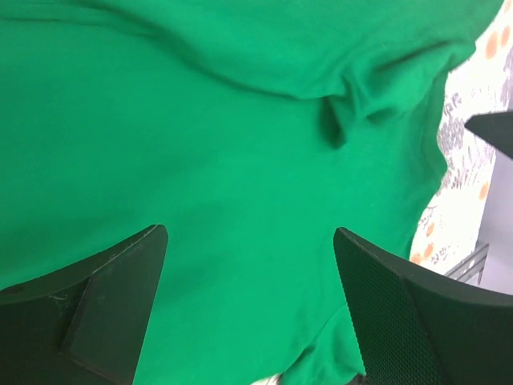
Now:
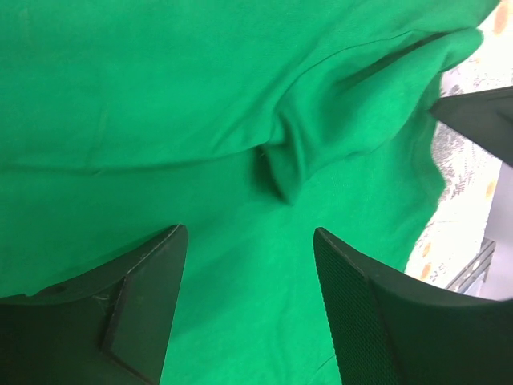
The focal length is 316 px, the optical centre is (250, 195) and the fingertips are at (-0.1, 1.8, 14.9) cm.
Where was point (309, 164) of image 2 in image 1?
[363, 108]
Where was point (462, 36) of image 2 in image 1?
[461, 45]
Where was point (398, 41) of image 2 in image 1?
[418, 43]
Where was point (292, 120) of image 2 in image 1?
[351, 81]
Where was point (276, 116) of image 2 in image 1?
[340, 79]
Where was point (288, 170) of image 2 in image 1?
[348, 112]
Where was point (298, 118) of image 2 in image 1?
[355, 80]
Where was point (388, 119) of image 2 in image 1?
[411, 90]
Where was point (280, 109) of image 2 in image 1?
[343, 75]
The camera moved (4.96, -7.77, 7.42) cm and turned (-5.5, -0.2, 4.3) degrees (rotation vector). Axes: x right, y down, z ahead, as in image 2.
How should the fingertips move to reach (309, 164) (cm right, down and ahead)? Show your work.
Same point in image 1: (363, 108)
Lens distortion: small
Corrected for the turn = (363, 108) rotated by (5.5, 0.2, -4.3) degrees = (360, 66)
Disparity in y = 66 − 164 = -98 px
Pixels from centre = 66 − 195 = -129 px
Depth = (focal length × move down − pixels from centre × move ahead) / disparity = (316 × (-7.77) − (-129) × 7.42) / (-98) = (-2455.32 − (-957.18)) / (-98) = -1498.14 / (-98) = 15.3 cm
Right of the camera = (x − centre x) × depth / focal length = (309 − 250) × 15.3 / 316 = 2.9 cm
Down from the camera = (y − centre y) × depth / focal length = (164 − 195) × 15.3 / 316 = -1.5 cm
Offset = (right, down, depth) − fingertips = (2.9, -1.5, 15.3) − (-0.1, 1.8, 14.9) = (3.0, -3.3, 0.4) cm
Between the fingers? no
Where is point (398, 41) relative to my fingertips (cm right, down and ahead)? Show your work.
Same point in image 1: (418, 43)
Lens distortion: small
Corrected for the turn = (418, 43) rotated by (5.5, 0.2, -4.3) degrees = (415, -10)
Disparity in y = -10 − 41 = -51 px
Pixels from centre = -10 − 195 = -205 px
Depth = (focal length × move down − pixels from centre × move ahead) / disparity = (316 × (-7.77) − (-205) × 7.42) / (-51) = (-2455.32 − (-1521.1)) / (-51) = -934.22 / (-51) = 18.3 cm
Right of the camera ≈ 8.8 cm
Down from the camera ≈ -9.1 cm
Offset = (right, down, depth) − fingertips = (8.8, -9.1, 18.3) − (-0.1, 1.8, 14.9) = (8.9, -10.9, 3.4) cm
Between the fingers? no
